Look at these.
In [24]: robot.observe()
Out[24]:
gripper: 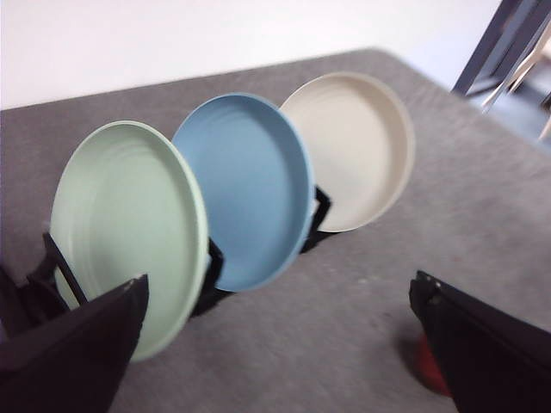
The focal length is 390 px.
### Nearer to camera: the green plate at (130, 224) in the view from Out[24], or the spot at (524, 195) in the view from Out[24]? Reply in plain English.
It looks like the green plate at (130, 224) in the view from Out[24] is nearer.

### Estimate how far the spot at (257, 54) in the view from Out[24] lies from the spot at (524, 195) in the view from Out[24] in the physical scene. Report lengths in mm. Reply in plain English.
Straight line: 579 millimeters.

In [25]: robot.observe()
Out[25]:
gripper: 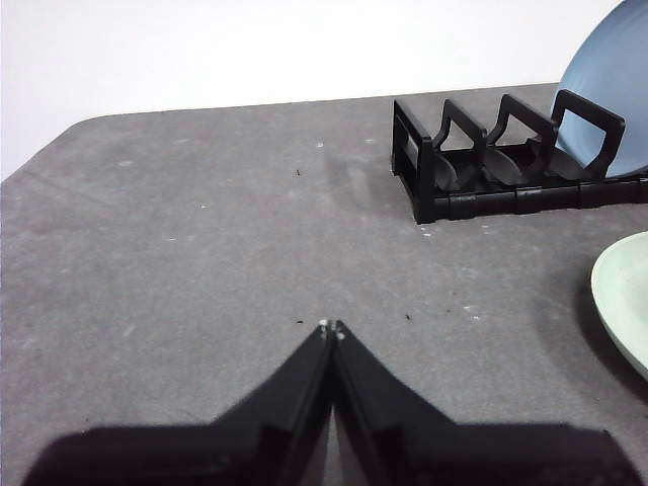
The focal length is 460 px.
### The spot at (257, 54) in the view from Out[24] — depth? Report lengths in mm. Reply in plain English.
It's about 810 millimeters away.

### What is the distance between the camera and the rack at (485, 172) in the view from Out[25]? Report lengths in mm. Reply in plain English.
431 millimeters from the camera.

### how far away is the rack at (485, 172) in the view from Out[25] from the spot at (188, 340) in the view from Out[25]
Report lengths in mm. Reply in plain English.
Around 300 millimeters, point to point.

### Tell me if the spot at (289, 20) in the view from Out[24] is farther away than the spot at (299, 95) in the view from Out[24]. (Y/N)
Y.

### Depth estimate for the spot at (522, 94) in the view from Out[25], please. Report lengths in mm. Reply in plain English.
Somewhere near 730 millimeters.

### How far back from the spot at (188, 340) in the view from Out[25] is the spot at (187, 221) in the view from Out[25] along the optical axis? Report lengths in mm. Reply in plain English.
That's about 132 millimeters.

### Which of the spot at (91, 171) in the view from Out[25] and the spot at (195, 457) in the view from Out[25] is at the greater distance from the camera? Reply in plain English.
The spot at (91, 171) in the view from Out[25] sits farther back.

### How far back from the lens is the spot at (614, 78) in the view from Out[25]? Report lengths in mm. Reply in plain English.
The spot at (614, 78) in the view from Out[25] sits about 463 millimeters away.

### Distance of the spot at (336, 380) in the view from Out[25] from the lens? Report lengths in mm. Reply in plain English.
Approximately 108 millimeters.

